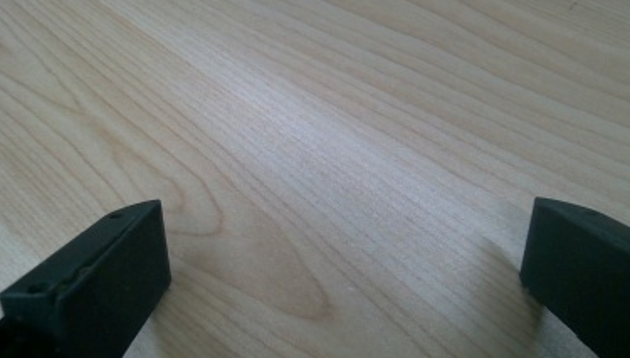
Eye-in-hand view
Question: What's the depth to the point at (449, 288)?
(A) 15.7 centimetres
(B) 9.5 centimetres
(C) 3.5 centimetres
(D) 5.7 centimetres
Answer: (B)

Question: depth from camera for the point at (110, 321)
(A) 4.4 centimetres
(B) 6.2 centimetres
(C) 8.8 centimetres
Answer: (B)

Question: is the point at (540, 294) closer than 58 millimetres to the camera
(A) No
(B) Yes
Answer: (A)

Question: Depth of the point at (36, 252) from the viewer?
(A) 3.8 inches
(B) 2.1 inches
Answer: (A)

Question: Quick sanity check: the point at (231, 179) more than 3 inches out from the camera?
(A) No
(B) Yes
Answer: (B)

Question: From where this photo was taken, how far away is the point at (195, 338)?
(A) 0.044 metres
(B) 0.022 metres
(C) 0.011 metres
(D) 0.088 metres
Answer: (D)

